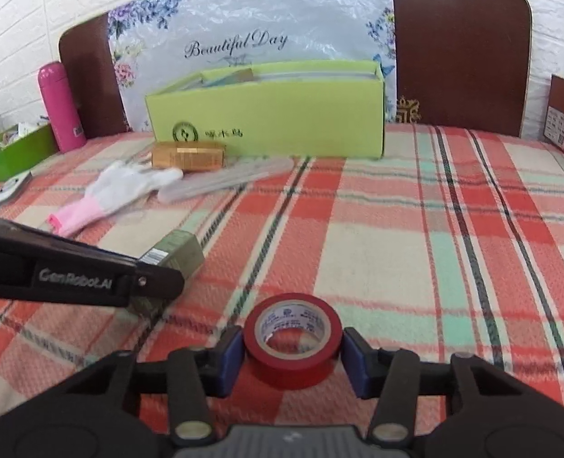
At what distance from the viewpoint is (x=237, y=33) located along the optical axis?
0.45 metres

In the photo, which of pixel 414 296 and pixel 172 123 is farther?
pixel 172 123

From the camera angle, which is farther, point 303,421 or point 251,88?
point 251,88

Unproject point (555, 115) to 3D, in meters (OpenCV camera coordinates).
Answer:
(0.408, -0.182, 0.361)

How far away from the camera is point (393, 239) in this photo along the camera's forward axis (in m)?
0.24

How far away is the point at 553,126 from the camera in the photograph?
1.215 feet

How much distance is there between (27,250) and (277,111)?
0.998 ft

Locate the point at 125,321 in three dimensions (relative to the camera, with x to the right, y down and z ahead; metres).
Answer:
(-0.103, 0.059, 0.196)

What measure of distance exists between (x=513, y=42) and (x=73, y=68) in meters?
0.79

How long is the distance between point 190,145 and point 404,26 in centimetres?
33.4

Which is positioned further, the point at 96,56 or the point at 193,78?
the point at 96,56

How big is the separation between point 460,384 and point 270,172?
29.5cm

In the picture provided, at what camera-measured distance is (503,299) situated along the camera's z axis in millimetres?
181

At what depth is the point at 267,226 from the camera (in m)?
0.27

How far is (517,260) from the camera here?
0.21 m

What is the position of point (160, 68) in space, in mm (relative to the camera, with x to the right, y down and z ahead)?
(-209, -280, 508)

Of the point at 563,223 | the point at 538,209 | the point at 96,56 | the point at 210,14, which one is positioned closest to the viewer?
the point at 563,223

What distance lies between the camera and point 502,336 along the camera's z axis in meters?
0.16

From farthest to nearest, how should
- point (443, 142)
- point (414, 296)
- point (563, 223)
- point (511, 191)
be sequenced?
point (443, 142) > point (511, 191) > point (563, 223) > point (414, 296)

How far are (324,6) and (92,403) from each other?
0.51 metres

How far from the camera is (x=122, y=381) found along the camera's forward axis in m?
0.07

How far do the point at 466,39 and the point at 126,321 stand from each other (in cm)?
52.0

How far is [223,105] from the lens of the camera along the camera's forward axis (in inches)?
13.97
